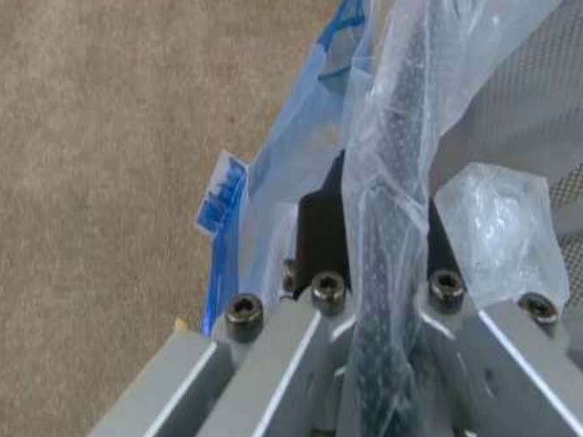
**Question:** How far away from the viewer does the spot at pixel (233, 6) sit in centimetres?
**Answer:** Approx. 61.8 centimetres.

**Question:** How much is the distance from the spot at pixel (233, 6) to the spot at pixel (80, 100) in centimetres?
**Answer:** Approx. 23.0 centimetres.

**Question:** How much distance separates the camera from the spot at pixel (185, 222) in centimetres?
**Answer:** Approx. 51.0 centimetres.

